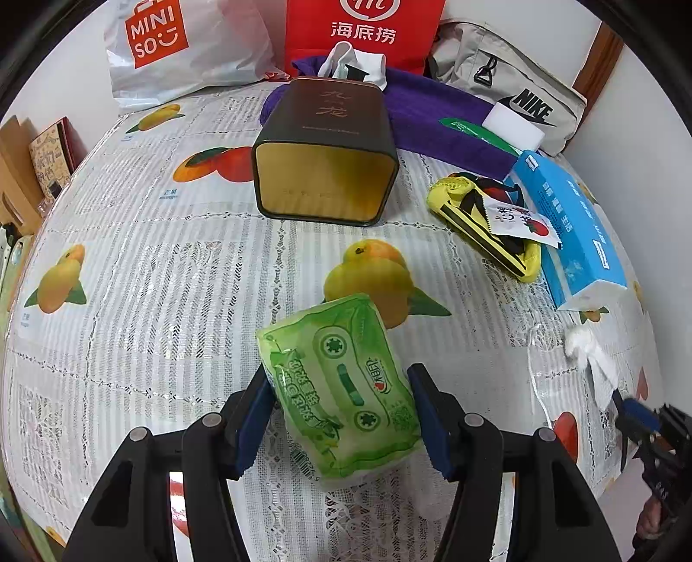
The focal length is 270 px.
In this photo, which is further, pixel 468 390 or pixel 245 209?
pixel 245 209

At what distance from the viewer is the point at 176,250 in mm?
148

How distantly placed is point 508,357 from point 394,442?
10.8 centimetres

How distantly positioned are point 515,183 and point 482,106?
0.741 ft

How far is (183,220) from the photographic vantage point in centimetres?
15.9

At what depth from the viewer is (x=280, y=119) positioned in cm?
12.5

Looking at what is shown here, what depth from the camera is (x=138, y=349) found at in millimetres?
117

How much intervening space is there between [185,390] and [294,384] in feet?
0.22

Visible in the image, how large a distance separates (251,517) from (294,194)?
7.15 inches

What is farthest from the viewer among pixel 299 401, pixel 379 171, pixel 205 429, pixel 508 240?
pixel 508 240

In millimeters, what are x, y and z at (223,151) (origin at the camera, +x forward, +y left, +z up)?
(196, 107, 135)

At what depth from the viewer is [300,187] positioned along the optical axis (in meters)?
0.15

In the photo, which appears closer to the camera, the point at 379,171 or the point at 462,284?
the point at 379,171

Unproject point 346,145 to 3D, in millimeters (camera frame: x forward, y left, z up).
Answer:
(119, -2, 79)

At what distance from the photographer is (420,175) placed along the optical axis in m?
0.21

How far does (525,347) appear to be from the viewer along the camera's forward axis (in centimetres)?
15.3

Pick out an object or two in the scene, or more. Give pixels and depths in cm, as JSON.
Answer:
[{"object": "open tin", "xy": [325, 173], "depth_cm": 13.6}]

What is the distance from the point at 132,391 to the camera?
0.11 m
